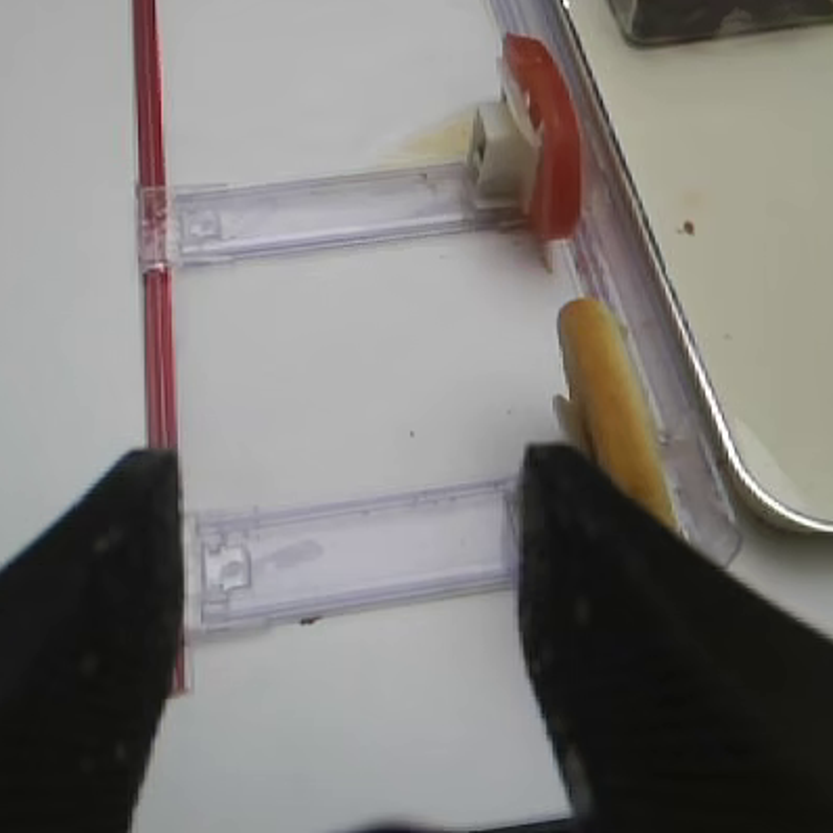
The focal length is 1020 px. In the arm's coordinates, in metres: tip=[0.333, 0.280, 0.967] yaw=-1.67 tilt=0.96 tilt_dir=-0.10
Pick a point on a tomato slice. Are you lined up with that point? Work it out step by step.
Tomato slice: at (555, 204)
Spot straight below the gripper: (344, 787)
Error right in the picture: about 0.077 m
Error up in the picture: about 0.182 m
Picture right, in the arm's axes = (cos(yaw), sin(yaw)) = (cos(-1.67), sin(-1.67)) = (-0.099, -0.995)
Picture up, in the arm's axes = (-sin(yaw), cos(yaw)) = (0.995, -0.099)
Move = error right * picture right + error up * picture up = 0.077 * (-0.099, -0.995) + 0.182 * (0.995, -0.099) = (0.173, -0.095) m
Goal = tip + move = (0.333, 0.280) + (0.173, -0.095) = (0.506, 0.185) m
Distance to move = sqrt(0.173^2 + (-0.095)^2) = 0.197 m
Lined up (within 0.02 m)? 0.197 >= 0.02, so no
